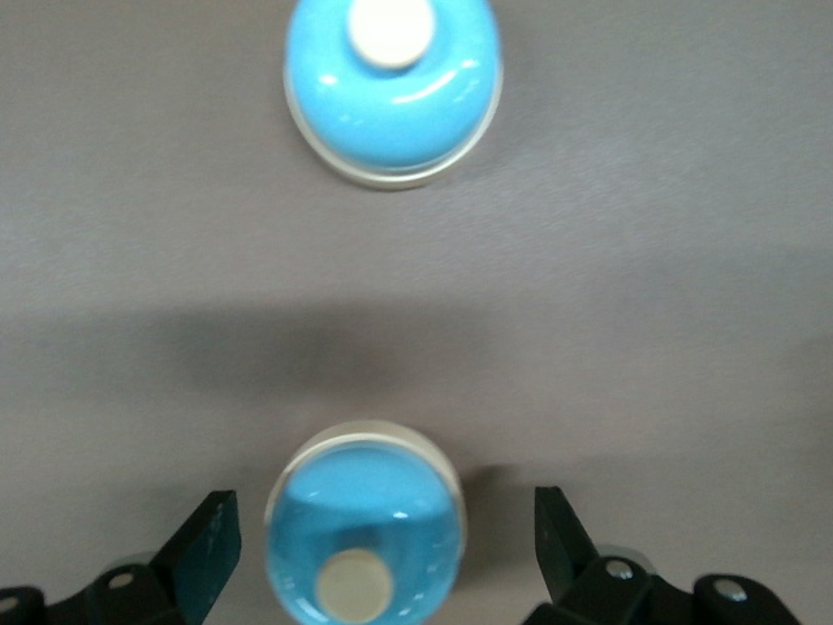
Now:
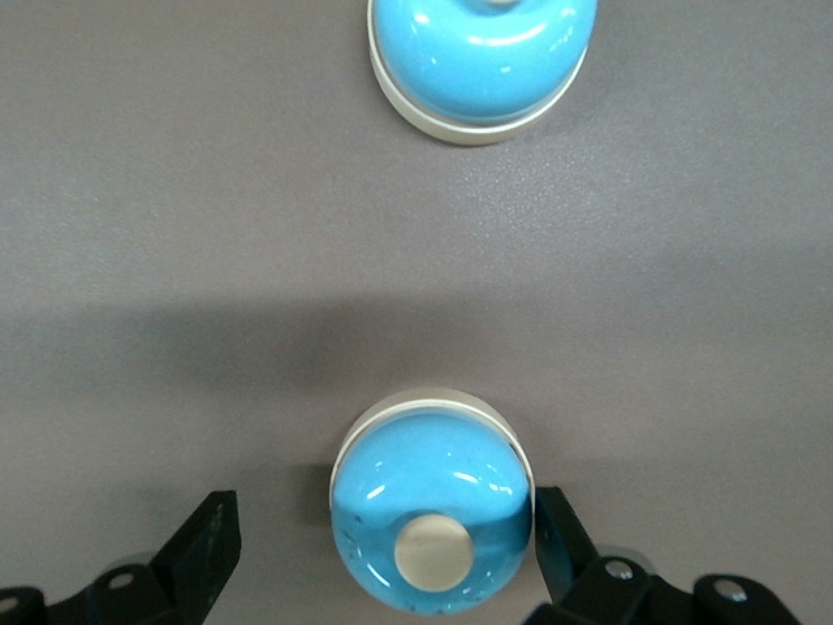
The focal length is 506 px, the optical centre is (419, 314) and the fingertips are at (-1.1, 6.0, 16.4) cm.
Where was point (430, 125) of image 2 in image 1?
[350, 174]
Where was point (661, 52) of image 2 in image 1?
[575, 100]
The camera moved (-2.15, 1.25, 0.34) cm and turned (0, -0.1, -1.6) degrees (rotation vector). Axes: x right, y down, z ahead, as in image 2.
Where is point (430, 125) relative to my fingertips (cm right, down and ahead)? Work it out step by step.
Match in image 1: (350, 174)
Lens distortion: small
Without the rotation = (350, 174) rotated by (0, 0.1, 1.6) degrees = (355, 172)
Parallax in x = 355 - 430 = -75 px
Pixels from centre = 355 - 419 = -64 px
Depth = (focal length · move right - pixels from centre · move ahead) / parallax = (506 · (-2.15) - (-64) · 0.34) / (-75) = (-1087.9 - (-21.76)) / (-75) = -1066.14 / (-75) = 14.2 cm
Right of the camera = (x - centre x) · depth / focal length = (430 - 419) · 14.2 / 506 = 0.3 cm
Down from the camera = (y - centre y) · depth / focal length = (125 - 314) · 14.2 / 506 = -5.3 cm
From the fingertips = (right, down, depth) - fingertips = (0.3, -5.3, 14.2) - (-1.1, 6.0, 16.4) = (1.4, -11.3, -2.2) cm
Is that point where the fingertips would close? no
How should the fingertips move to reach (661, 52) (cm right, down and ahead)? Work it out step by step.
Match in image 1: (575, 100)
Lens distortion: small
Without the rotation = (575, 100) rotated by (0, 0.1, 1.6) degrees = (582, 104)
Parallax in x = 582 - 661 = -79 px
Pixels from centre = 582 - 419 = 163 px
Depth = (focal length · move right - pixels from centre · move ahead) / parallax = (506 · (-2.15) - 163 · 0.34) / (-79) = (-1087.9 - 55.42) / (-79) = -1143.32 / (-79) = 14.5 cm
Right of the camera ≈ 7.1 cm
Down from the camera ≈ -7.6 cm
From the fingertips = (right, down, depth) - fingertips = (7.1, -7.6, 14.5) - (-1.1, 6.0, 16.4) = (8.2, -13.6, -1.9) cm
Is that point where the fingertips would close? no
